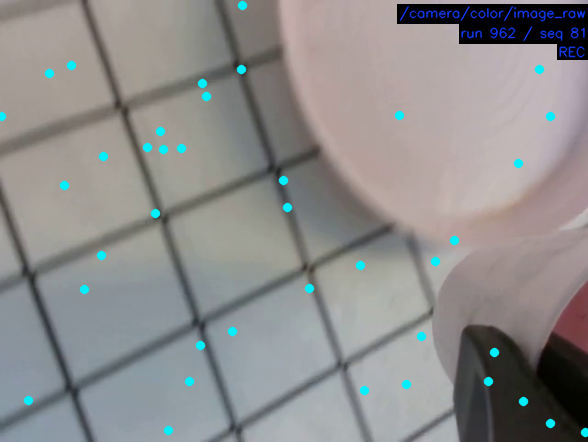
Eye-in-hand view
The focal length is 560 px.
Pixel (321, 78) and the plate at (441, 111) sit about 7 cm from each other.
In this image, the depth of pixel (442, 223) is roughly 27 cm.
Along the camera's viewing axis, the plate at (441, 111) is 28 cm out.
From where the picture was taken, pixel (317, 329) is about 25 cm away.
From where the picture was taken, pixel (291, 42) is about 25 cm away.
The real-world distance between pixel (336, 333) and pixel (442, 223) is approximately 7 cm.
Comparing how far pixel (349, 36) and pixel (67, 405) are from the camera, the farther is pixel (349, 36).
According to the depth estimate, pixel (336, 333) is 26 cm from the camera.
